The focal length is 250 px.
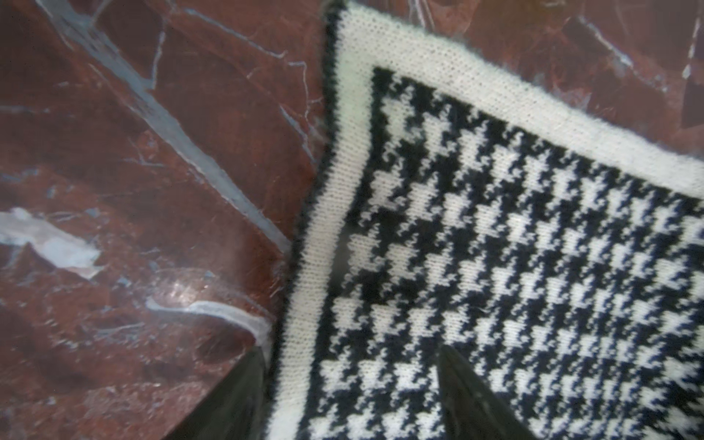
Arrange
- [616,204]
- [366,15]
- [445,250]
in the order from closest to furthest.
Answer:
[366,15]
[445,250]
[616,204]

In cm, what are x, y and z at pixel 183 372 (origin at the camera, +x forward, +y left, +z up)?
(9.8, 6.7, -5.7)

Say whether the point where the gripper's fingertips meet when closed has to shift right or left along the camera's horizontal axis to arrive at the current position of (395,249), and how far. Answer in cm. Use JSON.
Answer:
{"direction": "right", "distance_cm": 1.9}

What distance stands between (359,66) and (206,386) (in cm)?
13.2

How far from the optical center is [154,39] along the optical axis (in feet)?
0.258

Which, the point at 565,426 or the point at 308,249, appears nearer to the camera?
the point at 308,249

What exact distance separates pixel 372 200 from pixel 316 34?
0.197 ft

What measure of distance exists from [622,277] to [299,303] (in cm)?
18.2

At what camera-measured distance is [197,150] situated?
0.086 m

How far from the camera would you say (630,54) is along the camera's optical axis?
0.123 metres

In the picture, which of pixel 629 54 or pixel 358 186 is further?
pixel 629 54

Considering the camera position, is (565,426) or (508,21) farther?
(565,426)

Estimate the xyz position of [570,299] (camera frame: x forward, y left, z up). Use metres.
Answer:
(0.134, -0.120, -0.041)

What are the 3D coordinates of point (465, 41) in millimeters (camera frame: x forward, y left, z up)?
(102, -48, 69)

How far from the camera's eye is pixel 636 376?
0.511 feet

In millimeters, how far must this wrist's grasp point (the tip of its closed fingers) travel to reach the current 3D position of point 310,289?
29

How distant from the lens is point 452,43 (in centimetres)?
9.6

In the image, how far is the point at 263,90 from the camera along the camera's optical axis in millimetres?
88

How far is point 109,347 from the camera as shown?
0.297ft

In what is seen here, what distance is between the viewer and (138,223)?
8.6 centimetres

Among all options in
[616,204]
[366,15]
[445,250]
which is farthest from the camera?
[616,204]

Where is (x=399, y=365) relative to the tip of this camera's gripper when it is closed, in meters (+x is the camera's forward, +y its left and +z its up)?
(0.020, -0.023, -0.014)

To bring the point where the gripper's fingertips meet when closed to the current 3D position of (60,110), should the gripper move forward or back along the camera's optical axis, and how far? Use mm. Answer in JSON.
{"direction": "back", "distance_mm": 19}

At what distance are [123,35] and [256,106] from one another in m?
0.042

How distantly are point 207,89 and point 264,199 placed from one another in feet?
0.129

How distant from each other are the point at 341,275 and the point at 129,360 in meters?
0.085

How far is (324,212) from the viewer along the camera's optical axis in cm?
9.6
